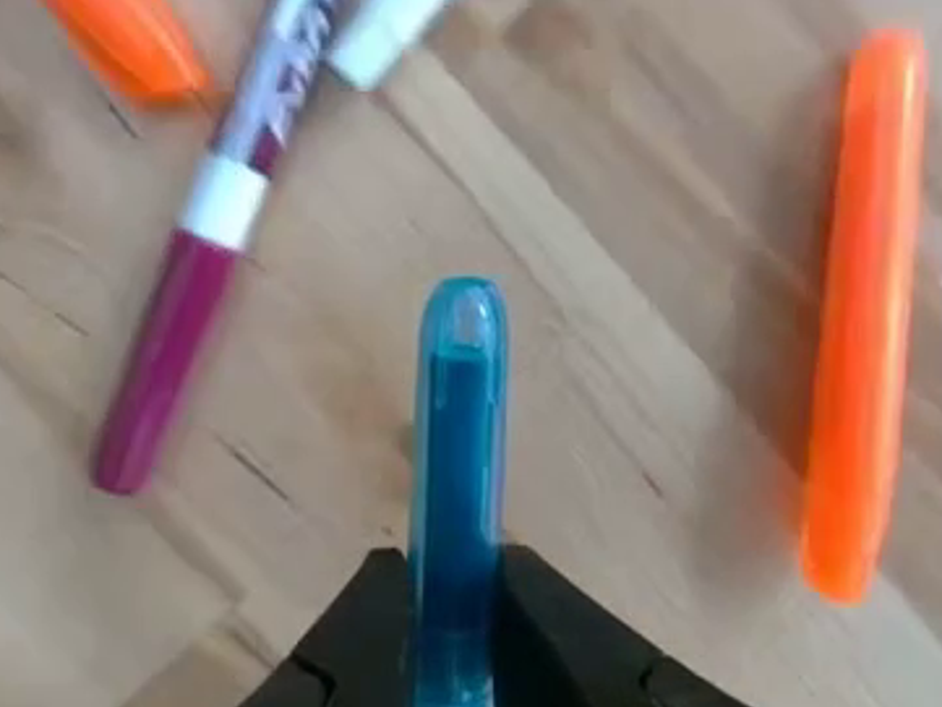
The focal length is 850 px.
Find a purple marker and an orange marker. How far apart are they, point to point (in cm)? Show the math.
Purple marker: pixel (230, 191), depth ≈ 14.1 cm
Orange marker: pixel (857, 384), depth ≈ 13.9 cm
Offset in the image plane ≈ 10.8 cm
Depth offset = 14.1 − 13.9 = 0.2 cm
Distance = √(offset in the image plane² + depth offset²) = √(10.8² + 0.2²) = 10.8 cm
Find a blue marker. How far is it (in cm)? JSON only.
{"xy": [460, 340], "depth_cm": 9.3}
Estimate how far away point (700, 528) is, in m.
0.159
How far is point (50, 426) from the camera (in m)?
0.166
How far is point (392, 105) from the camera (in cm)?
14.9
